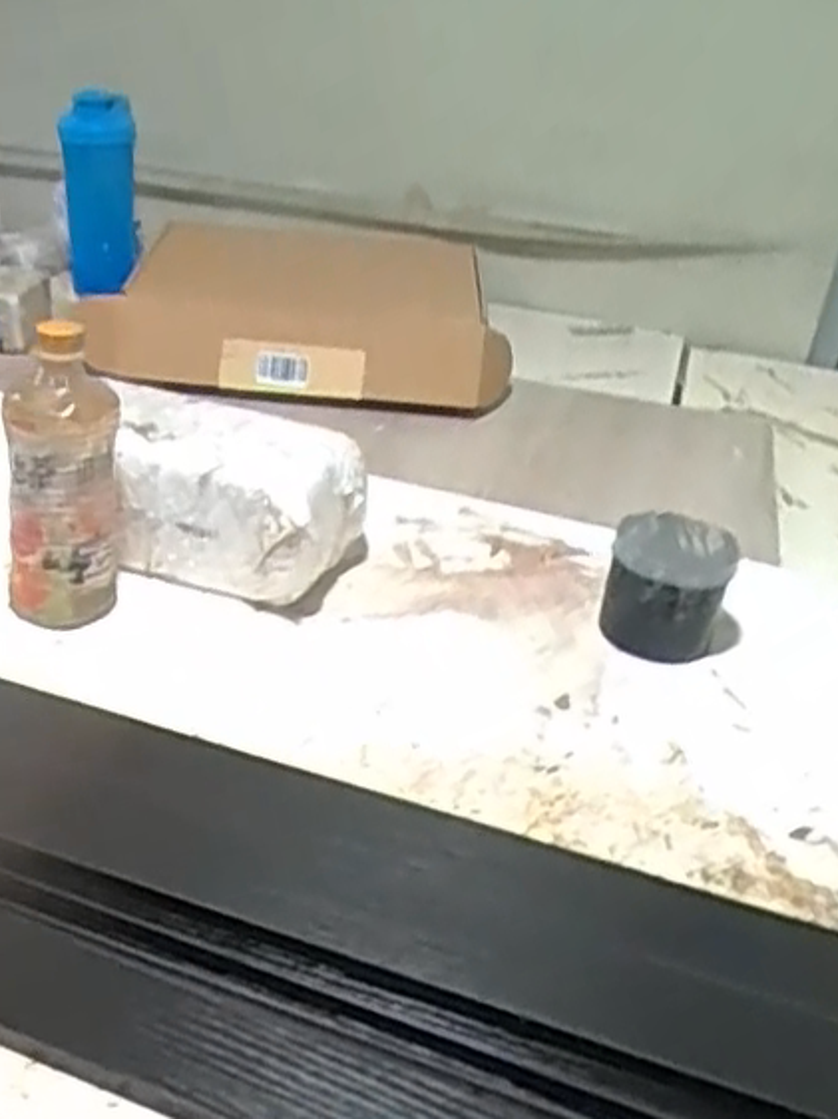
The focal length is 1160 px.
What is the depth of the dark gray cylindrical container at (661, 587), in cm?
82.0
